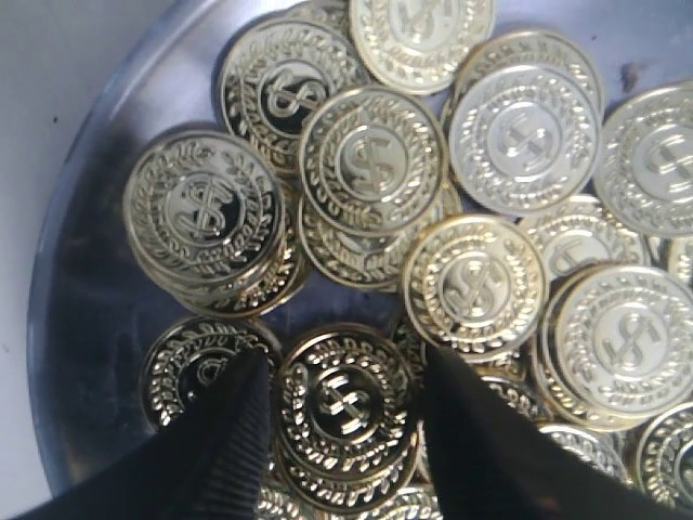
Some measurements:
The spot at x=652, y=144 lies at roughly 12 centimeters from the camera.
The distance between the lens and the spot at x=456, y=417 is 9 centimeters.
Judging by eye, the spot at x=426, y=68 is 12 centimeters from the camera.
Judging by eye, the spot at x=457, y=207 is 13 centimeters from the camera.
The spot at x=652, y=144 and the spot at x=456, y=417 sit about 8 centimeters from each other.
The camera is separated from the spot at x=480, y=158 by 12 centimeters.
Measured from the camera, the spot at x=571, y=335 is 12 centimeters away.
The distance from the spot at x=571, y=335 to the spot at x=480, y=158 is 5 centimeters.
